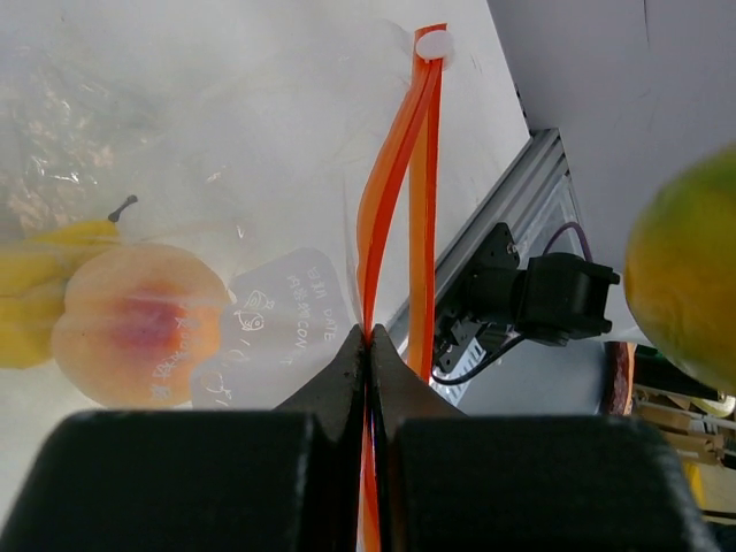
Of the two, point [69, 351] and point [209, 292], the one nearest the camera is point [69, 351].
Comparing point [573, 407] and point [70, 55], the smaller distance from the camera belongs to point [70, 55].
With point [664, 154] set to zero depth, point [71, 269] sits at -13.4 inches.
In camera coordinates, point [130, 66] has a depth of 10.5 inches.
